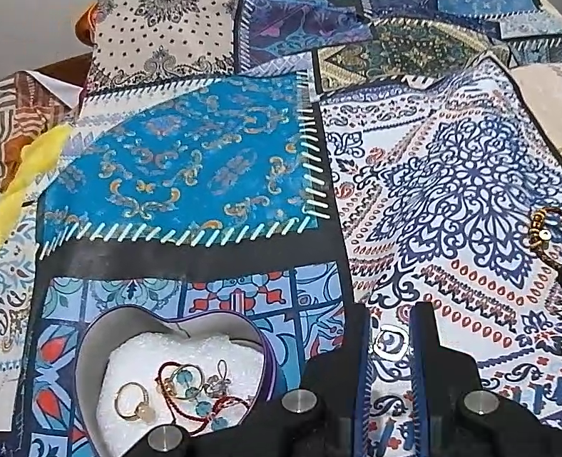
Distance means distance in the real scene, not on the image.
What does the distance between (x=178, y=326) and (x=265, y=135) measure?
17.7 cm

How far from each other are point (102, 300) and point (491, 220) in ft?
0.754

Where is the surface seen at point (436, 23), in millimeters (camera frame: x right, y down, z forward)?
(192, -268, 500)

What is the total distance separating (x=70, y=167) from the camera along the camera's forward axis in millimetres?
318

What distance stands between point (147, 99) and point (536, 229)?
1.608 feet

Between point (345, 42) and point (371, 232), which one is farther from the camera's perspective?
point (345, 42)

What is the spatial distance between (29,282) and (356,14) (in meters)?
0.595

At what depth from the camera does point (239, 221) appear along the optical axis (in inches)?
11.42

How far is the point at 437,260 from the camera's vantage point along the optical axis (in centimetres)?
19.6

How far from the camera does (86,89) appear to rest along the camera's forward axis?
566 mm

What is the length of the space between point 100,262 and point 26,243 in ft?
0.270

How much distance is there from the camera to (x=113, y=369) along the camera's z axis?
0.667 feet

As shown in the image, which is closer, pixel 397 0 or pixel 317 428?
pixel 317 428

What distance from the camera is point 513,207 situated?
0.207 metres

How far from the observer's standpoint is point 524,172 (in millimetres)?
229

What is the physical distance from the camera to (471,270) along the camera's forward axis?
19.0 centimetres

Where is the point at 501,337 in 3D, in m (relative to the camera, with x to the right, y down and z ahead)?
(0.091, 0.048, 0.165)

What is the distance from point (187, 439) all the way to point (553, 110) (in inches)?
13.95

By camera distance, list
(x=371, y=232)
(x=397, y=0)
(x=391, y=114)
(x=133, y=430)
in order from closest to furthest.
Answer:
(x=133, y=430) < (x=371, y=232) < (x=391, y=114) < (x=397, y=0)

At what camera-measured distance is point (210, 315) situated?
0.204 metres

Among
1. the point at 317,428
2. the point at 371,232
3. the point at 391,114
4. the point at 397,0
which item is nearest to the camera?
the point at 317,428

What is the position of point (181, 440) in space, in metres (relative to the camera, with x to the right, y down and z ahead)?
(-0.020, 0.038, 0.074)

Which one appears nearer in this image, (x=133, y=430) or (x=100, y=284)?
(x=133, y=430)
